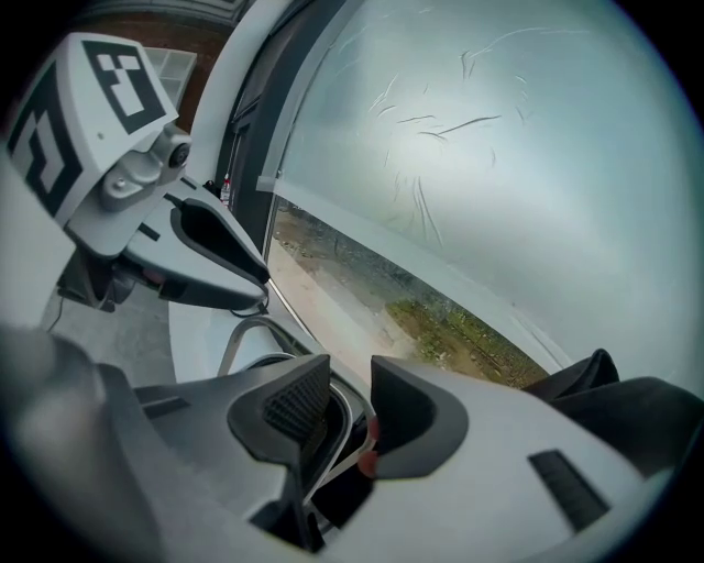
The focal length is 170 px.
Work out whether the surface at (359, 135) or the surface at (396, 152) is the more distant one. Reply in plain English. Farther: the surface at (359, 135)
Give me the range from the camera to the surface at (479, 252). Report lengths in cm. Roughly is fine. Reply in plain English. I'd say 18 centimeters.
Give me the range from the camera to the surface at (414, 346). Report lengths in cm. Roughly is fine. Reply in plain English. Depth: 40 centimeters.
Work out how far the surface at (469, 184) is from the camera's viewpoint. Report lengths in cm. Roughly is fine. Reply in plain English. I'd say 17 centimeters.
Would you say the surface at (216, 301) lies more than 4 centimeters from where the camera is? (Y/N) Y
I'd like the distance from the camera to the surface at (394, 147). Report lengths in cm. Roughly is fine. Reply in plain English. Roughly 23 centimeters.
